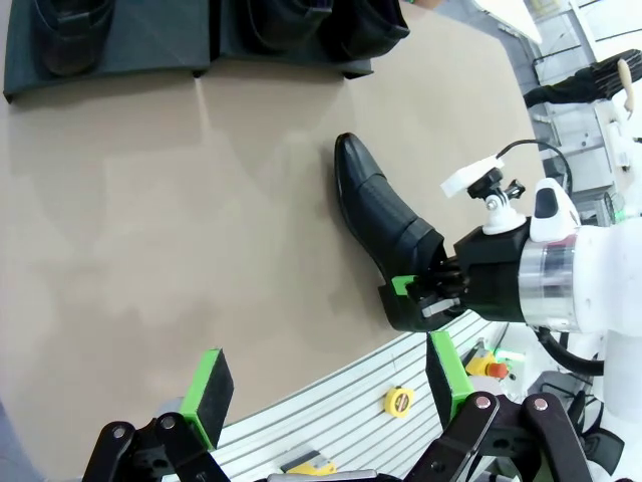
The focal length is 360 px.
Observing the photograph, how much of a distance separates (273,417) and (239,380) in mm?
209

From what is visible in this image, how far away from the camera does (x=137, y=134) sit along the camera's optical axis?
1.117ft

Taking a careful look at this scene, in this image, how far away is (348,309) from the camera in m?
0.471

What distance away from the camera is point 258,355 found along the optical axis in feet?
1.302

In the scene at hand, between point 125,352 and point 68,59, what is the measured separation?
27.5cm

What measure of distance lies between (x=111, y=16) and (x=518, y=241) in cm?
38.1

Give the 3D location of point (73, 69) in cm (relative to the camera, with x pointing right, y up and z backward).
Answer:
(-21.1, 14.9, -23.0)

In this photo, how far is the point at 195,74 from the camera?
369mm

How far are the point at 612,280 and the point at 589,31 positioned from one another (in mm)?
4501

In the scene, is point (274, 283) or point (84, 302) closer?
point (84, 302)

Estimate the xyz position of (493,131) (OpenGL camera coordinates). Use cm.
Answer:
(38.3, 26.1, -73.6)

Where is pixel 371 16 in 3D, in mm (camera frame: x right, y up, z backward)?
(52, 248, -337)

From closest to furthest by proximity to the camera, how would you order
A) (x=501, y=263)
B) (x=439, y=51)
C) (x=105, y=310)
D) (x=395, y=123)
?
(x=501, y=263)
(x=105, y=310)
(x=395, y=123)
(x=439, y=51)

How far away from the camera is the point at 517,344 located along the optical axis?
84.0 centimetres

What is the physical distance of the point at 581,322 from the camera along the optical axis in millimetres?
226

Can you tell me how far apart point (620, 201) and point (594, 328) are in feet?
9.558

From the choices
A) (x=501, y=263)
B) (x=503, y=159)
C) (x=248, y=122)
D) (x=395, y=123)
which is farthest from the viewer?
(x=503, y=159)

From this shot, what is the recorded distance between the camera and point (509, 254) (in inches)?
10.89

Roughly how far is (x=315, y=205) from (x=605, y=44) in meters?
4.463

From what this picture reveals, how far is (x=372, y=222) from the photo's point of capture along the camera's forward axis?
43.2cm

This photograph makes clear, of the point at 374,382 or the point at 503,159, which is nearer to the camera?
the point at 374,382

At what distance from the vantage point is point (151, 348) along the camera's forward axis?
333 mm

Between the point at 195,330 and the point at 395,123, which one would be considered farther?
the point at 395,123
